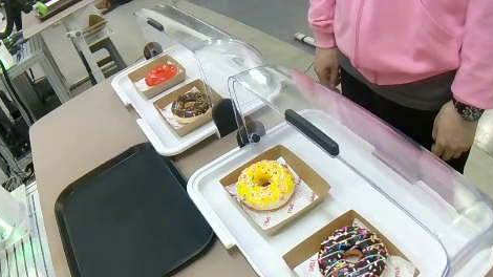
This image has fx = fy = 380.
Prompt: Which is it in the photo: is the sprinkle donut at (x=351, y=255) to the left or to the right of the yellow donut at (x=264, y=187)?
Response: right

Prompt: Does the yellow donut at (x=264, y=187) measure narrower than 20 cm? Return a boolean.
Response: true

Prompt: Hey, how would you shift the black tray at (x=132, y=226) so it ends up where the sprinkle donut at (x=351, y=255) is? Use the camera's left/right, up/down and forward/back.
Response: 34 cm right, then 2 cm down, then 18 cm back

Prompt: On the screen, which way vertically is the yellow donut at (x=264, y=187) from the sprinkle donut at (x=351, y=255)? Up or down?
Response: up

